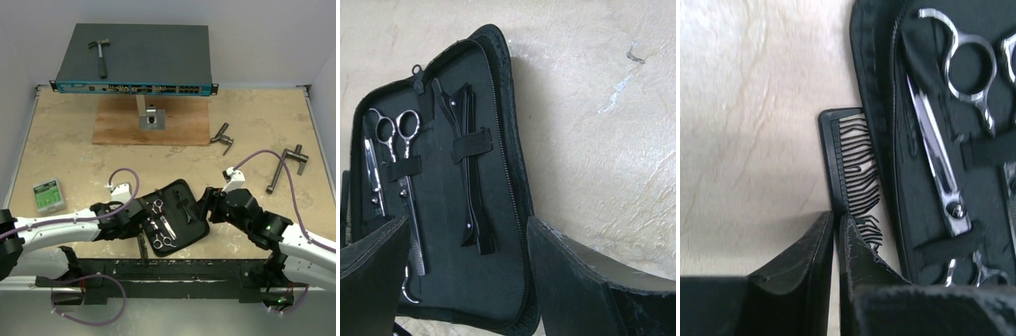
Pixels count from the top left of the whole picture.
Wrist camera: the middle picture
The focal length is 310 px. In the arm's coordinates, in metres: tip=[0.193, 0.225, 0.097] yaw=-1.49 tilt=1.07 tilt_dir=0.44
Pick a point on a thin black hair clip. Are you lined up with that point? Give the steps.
Thin black hair clip: at (469, 182)
Spot straight below the gripper: (512, 224)
Error right in the picture ~ -0.033 m
Error up in the picture ~ 0.029 m
Picture right, in the arm's axes = (cos(yaw), sin(yaw)) = (cos(-1.49), sin(-1.49)) = (0.081, -0.997)
Picture up, in the arm's axes = (-sin(yaw), cos(yaw)) = (0.997, 0.081)
Move = error right * picture right + error up * picture up = -0.033 * (0.081, -0.997) + 0.029 * (0.997, 0.081) = (0.026, 0.035) m
Goal = tip + move = (0.193, 0.225) + (0.026, 0.035) = (0.219, 0.260) m
Length of the move = sqrt(0.026**2 + 0.035**2) = 0.044 m
Lined up (within 0.02 m)? 0.044 >= 0.02, so no
